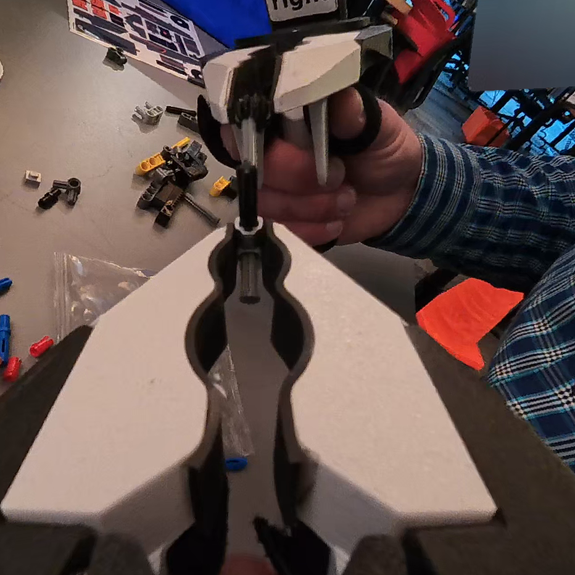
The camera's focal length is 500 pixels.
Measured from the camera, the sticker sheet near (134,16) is 50.8cm away.
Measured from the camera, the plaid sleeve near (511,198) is 37.9cm away.
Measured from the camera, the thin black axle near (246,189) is 13.0cm away.
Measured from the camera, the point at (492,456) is 7.3cm away.
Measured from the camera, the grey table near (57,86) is 34.7cm away.
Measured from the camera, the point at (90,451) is 6.9cm away.
